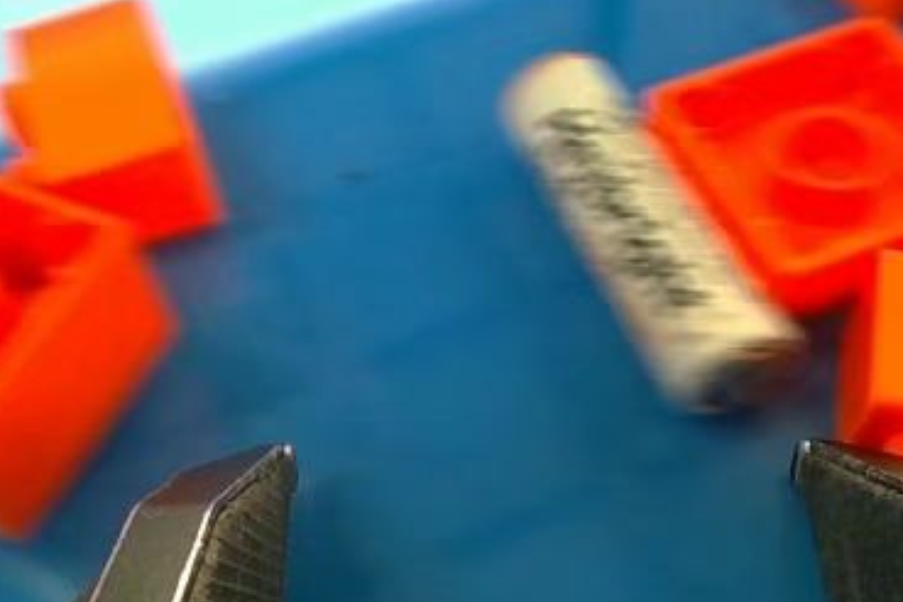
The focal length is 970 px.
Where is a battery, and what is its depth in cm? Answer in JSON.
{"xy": [652, 233], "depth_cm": 11.1}
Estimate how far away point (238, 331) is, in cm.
12.5
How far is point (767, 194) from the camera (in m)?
0.115
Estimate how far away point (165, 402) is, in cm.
11.9
